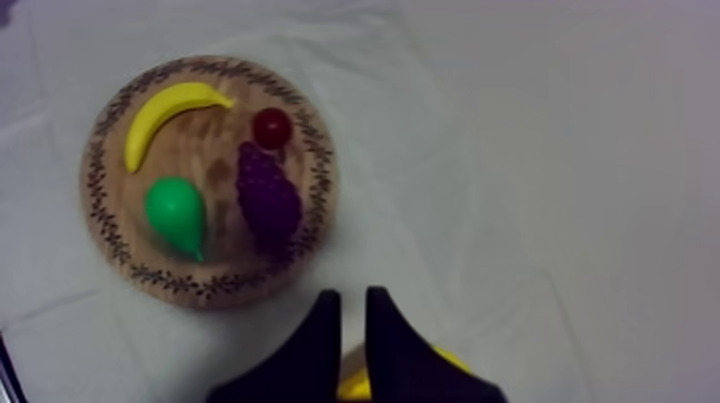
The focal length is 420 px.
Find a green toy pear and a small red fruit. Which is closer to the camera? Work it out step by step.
Green toy pear: pixel (174, 197), depth ~ 37.3 cm
Small red fruit: pixel (271, 120), depth ~ 44.1 cm
Compare the depths: 37.3 < 44.1
Answer: green toy pear
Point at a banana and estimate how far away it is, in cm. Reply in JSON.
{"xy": [185, 95], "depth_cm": 42.7}
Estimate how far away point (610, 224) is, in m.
0.481
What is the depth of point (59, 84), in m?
0.397
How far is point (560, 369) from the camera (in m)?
0.529
